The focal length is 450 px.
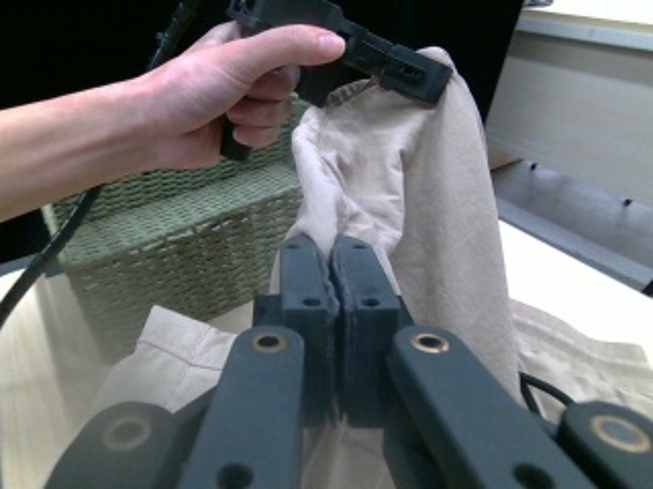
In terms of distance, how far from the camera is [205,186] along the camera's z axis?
0.667 metres

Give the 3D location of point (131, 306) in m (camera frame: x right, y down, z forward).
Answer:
(-0.174, 0.056, 0.381)

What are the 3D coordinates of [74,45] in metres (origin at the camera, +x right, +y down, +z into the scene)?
(-0.562, -0.445, 0.933)

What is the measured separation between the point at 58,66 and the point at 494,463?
116.0 centimetres

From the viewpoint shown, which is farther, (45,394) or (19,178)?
(45,394)

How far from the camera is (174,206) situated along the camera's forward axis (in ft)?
2.029

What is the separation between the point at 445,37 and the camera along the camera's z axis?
4.196 feet

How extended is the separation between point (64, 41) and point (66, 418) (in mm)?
898

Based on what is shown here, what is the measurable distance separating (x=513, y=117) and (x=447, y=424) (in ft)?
6.152

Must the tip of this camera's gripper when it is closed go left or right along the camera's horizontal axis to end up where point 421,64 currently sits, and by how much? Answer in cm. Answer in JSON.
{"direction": "right", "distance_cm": 5.7}

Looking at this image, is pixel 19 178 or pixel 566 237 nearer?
pixel 19 178

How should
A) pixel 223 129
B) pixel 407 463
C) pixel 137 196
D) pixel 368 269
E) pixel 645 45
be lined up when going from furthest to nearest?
1. pixel 645 45
2. pixel 137 196
3. pixel 223 129
4. pixel 368 269
5. pixel 407 463

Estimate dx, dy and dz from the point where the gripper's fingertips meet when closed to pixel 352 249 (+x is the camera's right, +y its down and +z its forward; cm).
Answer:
(0.8, -0.5, -0.5)

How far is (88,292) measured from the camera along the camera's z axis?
0.352 m

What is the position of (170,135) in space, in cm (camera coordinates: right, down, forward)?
(-9.3, -6.5, 25.5)

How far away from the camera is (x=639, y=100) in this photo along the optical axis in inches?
55.29

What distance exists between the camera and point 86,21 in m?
0.923

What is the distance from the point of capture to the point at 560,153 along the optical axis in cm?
165.8

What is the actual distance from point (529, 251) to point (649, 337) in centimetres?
14.8

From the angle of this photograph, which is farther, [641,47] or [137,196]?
[641,47]

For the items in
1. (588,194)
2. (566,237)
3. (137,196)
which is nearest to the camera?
(137,196)

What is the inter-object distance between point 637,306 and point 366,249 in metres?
0.495

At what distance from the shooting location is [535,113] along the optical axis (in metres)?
1.664

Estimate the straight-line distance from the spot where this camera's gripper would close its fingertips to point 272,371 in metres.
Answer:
0.052

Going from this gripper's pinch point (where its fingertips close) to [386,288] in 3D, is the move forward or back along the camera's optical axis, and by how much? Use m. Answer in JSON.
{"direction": "back", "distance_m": 0.025}

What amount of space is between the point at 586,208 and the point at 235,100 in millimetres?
2042

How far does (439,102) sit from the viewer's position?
0.846 feet
